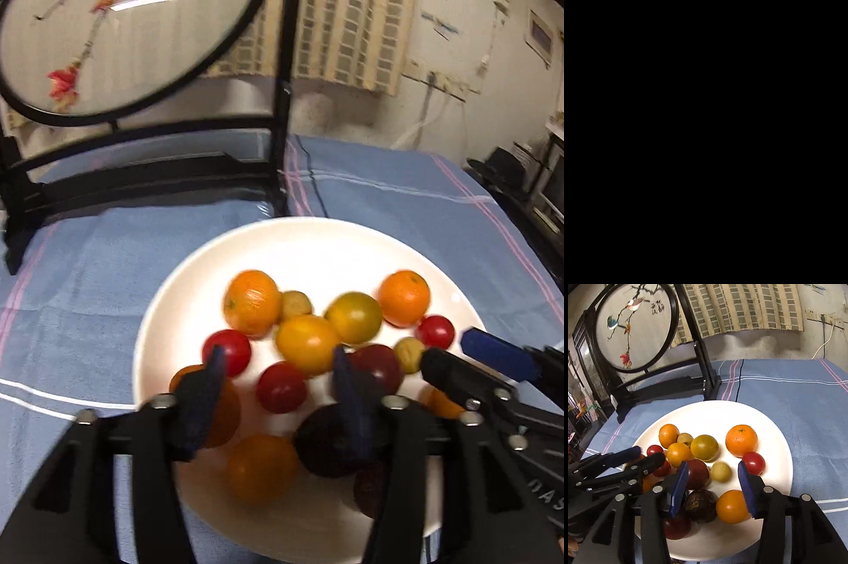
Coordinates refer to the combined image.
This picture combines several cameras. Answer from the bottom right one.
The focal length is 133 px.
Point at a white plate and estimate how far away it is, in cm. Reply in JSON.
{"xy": [725, 415], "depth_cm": 23.6}
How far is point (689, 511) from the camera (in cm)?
12.8
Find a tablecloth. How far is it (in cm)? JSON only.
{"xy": [809, 404], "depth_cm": 22.2}
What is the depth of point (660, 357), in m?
0.274
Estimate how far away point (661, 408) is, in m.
0.353
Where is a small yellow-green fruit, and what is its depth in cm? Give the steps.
Pixel: (720, 472)
Opposite edges: (718, 482), (724, 461)
Apparent span = sqrt((724 - 718)^2 + (482 - 461)^2) = 22 px
Real span ≈ 2.8 cm
Depth = focal length * real span / apparent span = 133 * 2.8 / 22 = 16.9 cm
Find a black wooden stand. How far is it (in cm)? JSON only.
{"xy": [661, 385], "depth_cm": 34.0}
